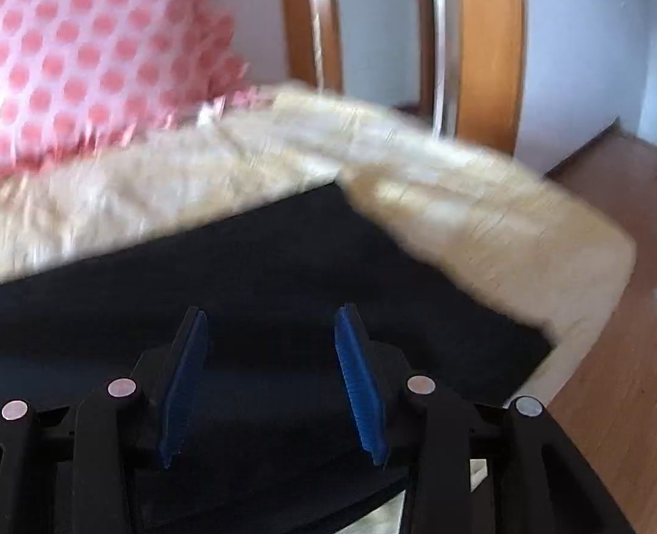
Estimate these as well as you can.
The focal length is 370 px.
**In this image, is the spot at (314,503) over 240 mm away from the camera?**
no

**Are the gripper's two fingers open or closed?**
The gripper's two fingers are open, with a clear gap between them.

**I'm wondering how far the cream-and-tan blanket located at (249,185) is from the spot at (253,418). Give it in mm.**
183

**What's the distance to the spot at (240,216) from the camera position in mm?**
233

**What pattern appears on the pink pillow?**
Darker pink polka dots

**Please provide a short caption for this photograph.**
Robotic gripper above dark fabric on a bed

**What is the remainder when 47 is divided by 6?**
The remainder is 5.

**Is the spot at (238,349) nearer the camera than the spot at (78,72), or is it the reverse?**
spot at (238,349)

